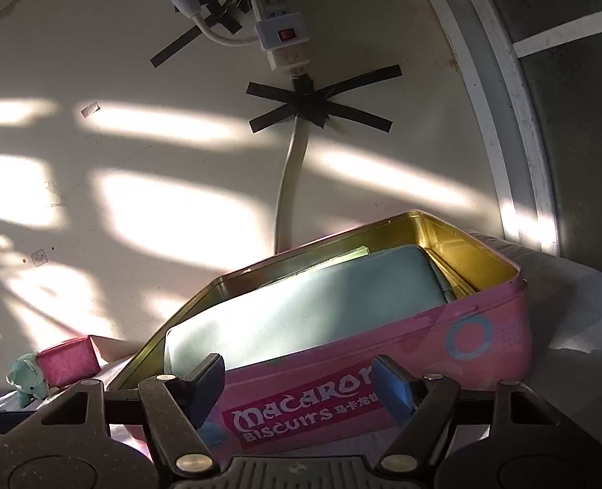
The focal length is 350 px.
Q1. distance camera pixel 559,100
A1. 13.5 inches.

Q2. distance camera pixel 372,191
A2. 19.6 inches.

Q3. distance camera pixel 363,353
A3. 7.0 inches.

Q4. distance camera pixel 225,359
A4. 9.7 inches.

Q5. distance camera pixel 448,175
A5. 19.7 inches.

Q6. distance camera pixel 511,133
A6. 17.6 inches.

